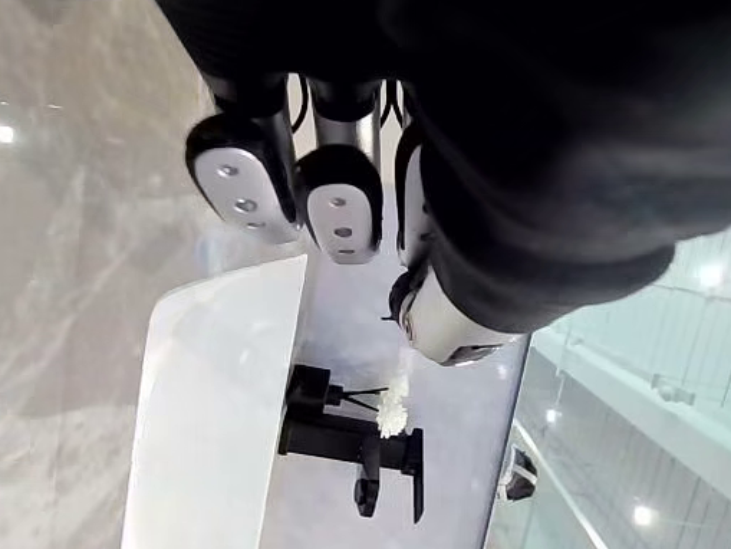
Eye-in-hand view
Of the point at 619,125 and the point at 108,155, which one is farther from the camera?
the point at 108,155
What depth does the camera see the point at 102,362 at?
0.153 meters
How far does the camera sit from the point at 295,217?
0.112 meters
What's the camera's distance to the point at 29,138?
0.110 meters
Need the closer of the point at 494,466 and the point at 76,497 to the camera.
the point at 76,497
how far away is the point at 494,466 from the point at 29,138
0.715 meters
